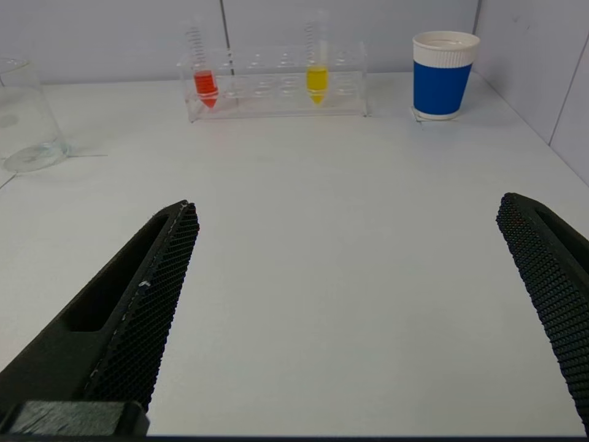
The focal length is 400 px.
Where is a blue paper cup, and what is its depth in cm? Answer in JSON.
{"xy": [443, 48], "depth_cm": 44.3}
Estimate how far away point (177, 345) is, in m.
0.254
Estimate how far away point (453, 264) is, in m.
0.302
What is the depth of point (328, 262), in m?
0.309
